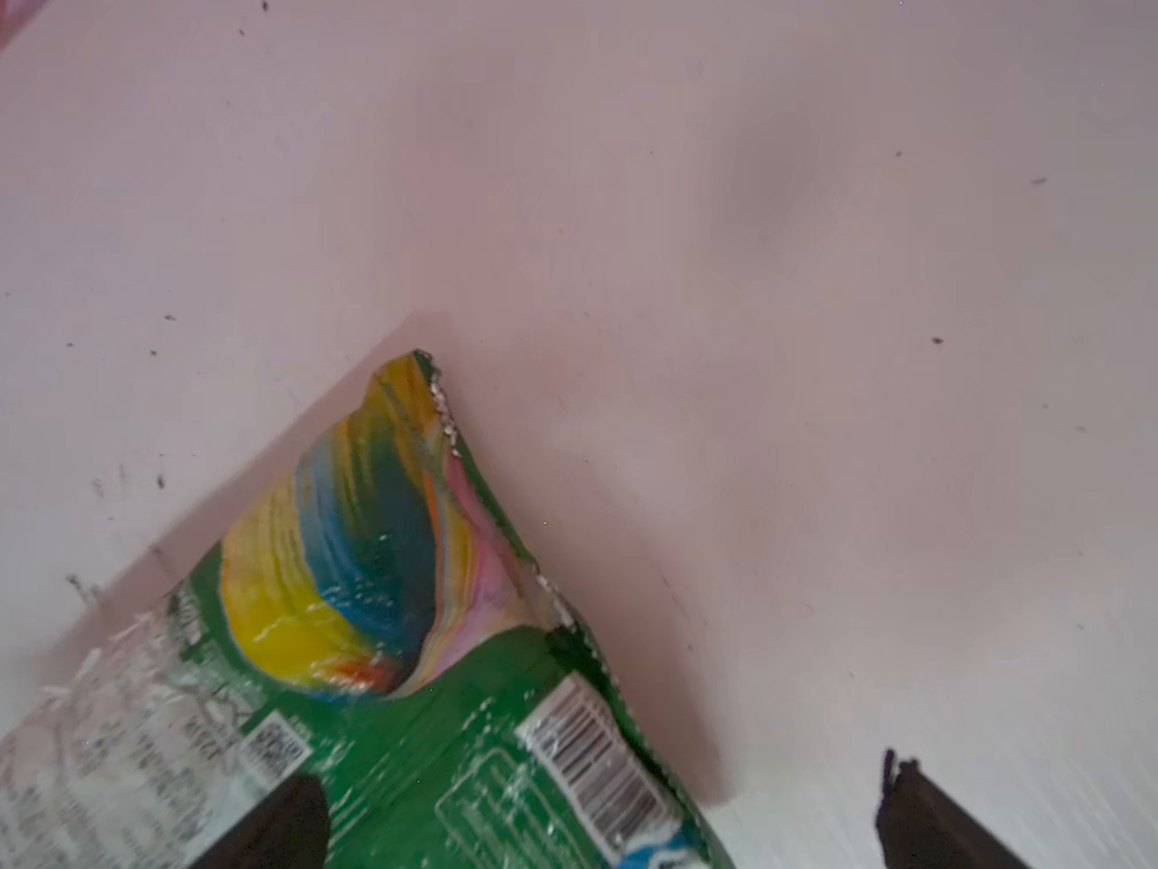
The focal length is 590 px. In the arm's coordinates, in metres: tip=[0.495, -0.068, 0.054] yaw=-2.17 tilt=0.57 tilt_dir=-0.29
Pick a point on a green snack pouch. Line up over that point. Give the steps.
Green snack pouch: pixel (366, 648)
Where the gripper would land: (621, 757)
Offset right in the picture ≈ -0.053 m
Offset up in the picture ≈ 0.018 m
Picture right, in the arm's axes = (cos(yaw), sin(yaw)) = (cos(-2.17), sin(-2.17)) = (-0.564, -0.826)
Picture up, in the arm's axes = (-sin(yaw), cos(yaw)) = (0.826, -0.564)
Move = offset right × picture right + offset up × picture up = -0.053 × (-0.564, -0.826) + 0.018 × (0.826, -0.564) = (0.045, 0.034) m
Goal = tip + move = (0.495, -0.068) + (0.045, 0.034) = (0.540, -0.034) m
Length of the move = √(0.045² + 0.034²) = 0.056 m
Lined up already (within 0.02 m)? 0.056 ≥ 0.02, so no
